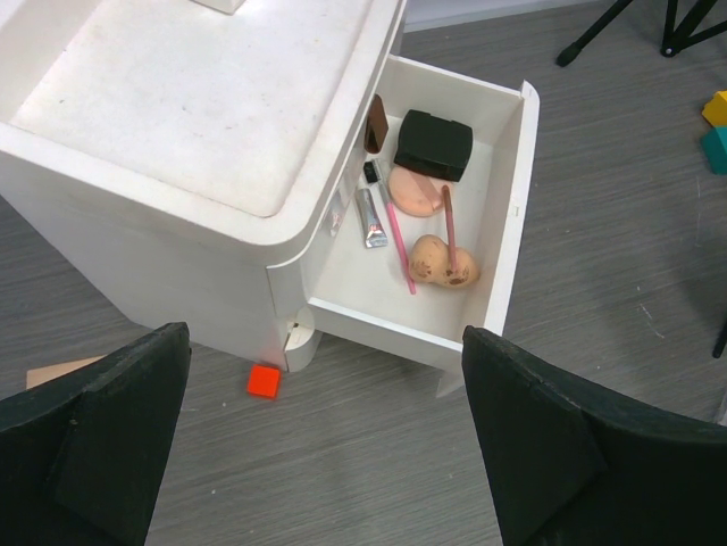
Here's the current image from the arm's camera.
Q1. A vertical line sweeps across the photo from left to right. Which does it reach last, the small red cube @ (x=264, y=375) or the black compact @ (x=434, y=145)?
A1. The black compact

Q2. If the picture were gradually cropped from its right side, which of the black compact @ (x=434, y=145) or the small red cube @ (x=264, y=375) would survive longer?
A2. The small red cube

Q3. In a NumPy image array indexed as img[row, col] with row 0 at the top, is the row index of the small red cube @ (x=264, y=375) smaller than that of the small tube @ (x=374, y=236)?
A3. No

